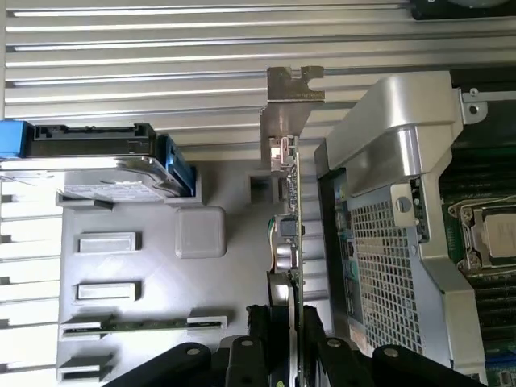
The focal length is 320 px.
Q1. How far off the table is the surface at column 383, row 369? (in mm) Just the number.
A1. 224

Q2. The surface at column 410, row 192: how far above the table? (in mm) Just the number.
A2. 151

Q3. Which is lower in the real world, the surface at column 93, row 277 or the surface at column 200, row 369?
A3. surface at column 93, row 277

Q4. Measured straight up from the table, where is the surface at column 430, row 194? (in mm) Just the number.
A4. 151

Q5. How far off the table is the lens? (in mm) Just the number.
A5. 323

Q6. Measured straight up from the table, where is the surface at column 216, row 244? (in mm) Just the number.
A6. 142

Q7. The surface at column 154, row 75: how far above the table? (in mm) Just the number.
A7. 0

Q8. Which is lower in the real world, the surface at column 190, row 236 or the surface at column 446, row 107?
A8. surface at column 190, row 236

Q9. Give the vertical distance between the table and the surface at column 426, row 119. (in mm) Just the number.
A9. 168

